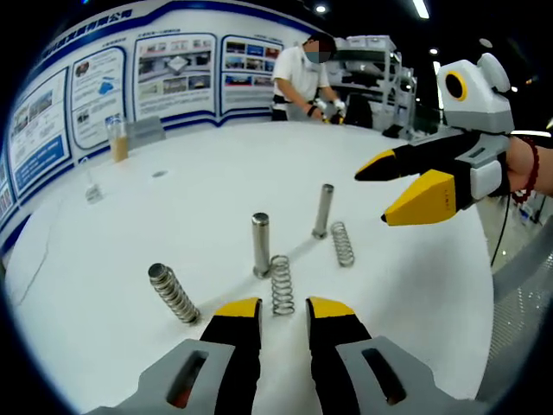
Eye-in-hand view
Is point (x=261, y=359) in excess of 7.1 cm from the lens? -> Yes.
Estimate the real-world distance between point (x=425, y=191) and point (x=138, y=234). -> Approximately 28 cm.
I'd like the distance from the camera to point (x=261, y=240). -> Approximately 13 cm.
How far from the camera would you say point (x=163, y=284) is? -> Approximately 8 cm.
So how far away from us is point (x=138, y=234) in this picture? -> Approximately 18 cm.
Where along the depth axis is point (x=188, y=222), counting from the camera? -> Approximately 21 cm.
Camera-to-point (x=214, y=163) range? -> Approximately 39 cm.
